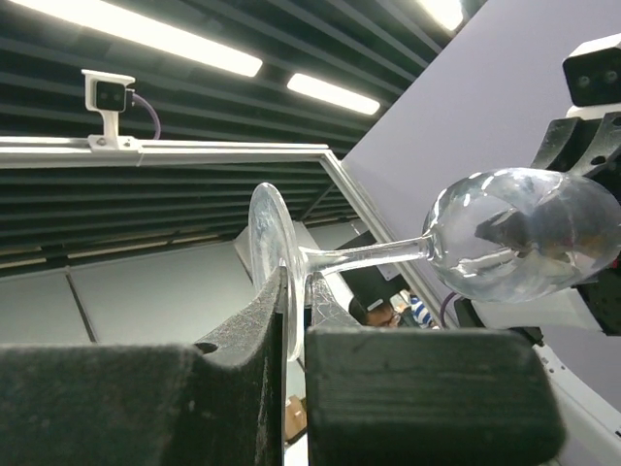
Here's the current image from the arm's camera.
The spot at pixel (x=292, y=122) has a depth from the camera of 3.2 meters.
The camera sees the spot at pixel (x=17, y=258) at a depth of 2.9 meters.
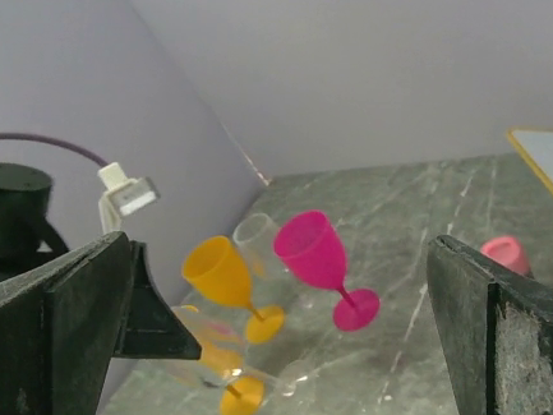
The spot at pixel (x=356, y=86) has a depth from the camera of 0.9 meters.
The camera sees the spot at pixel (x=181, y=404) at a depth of 0.8 meters.
